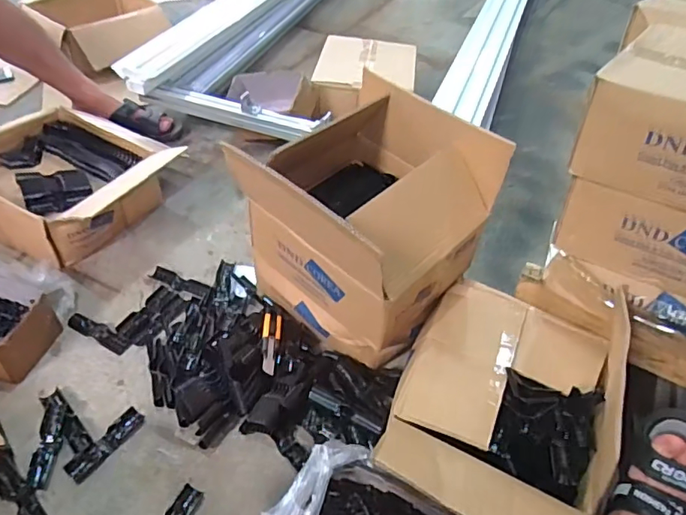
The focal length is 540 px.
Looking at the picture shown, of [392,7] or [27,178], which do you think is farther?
[392,7]

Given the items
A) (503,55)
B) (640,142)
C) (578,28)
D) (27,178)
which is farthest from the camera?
(578,28)

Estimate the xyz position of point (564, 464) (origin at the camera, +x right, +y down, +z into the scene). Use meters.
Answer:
(0.306, 0.285, 0.740)

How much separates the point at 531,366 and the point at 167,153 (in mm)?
792

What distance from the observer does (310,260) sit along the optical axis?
84.9cm

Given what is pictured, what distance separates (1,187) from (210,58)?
2.085 feet

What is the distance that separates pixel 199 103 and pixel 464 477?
3.616ft

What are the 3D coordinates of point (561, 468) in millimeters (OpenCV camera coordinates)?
(298, 289, 735)

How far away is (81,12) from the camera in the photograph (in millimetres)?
1781

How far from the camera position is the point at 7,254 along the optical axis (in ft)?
3.589

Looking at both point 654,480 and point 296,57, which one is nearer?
point 654,480

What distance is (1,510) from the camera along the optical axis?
754 millimetres

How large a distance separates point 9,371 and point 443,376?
70.0 cm

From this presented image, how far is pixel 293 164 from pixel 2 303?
63.1cm

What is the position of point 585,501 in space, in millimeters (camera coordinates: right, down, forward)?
(311, 313, 691)

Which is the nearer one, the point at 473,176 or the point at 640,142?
the point at 640,142

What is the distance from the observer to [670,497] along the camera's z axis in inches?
26.96

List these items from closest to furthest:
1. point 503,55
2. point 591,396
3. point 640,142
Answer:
point 640,142
point 591,396
point 503,55

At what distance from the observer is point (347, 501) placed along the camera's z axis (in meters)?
0.745

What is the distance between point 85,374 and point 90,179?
0.442 metres

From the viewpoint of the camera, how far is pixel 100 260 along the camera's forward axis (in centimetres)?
112.8

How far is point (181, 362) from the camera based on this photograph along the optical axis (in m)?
0.906

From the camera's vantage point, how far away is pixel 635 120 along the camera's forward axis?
2.119ft
